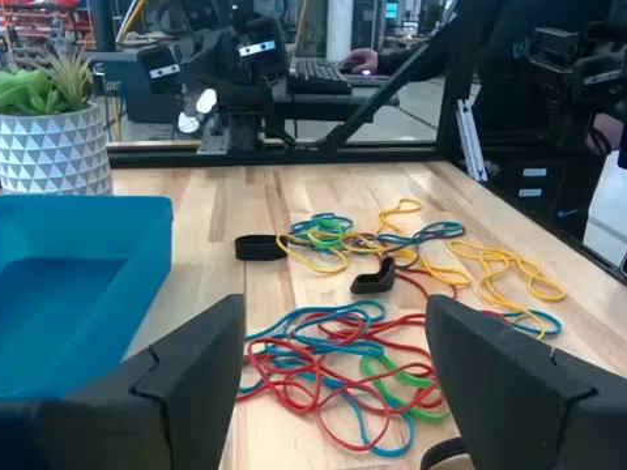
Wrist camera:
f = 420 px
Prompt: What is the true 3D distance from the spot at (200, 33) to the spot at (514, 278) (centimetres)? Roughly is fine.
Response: 41

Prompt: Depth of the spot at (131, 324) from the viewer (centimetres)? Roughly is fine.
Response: 27

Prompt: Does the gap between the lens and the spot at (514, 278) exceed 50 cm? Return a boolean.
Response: false

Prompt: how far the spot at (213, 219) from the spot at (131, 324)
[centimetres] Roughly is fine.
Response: 15

